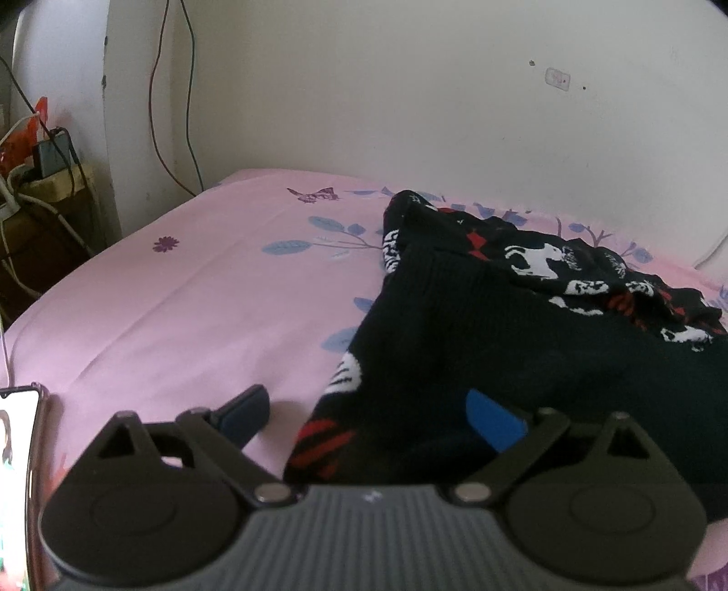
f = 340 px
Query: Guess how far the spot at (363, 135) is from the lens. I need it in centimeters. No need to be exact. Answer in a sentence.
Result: From the viewpoint of this photo, the spot at (363, 135) is 41 centimeters away.
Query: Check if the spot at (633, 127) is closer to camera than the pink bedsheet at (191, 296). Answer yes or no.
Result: no
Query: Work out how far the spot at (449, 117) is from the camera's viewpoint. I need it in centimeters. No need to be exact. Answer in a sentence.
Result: In this image, the depth of the spot at (449, 117) is roughly 38 centimeters.
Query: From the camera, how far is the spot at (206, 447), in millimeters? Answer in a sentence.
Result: The spot at (206, 447) has a depth from the camera of 70 millimeters.
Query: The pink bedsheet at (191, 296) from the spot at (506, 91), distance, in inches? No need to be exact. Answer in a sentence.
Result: The distance from the pink bedsheet at (191, 296) to the spot at (506, 91) is 17 inches.
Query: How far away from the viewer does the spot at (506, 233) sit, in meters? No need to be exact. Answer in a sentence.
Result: The spot at (506, 233) lies at roughly 0.30 meters from the camera.
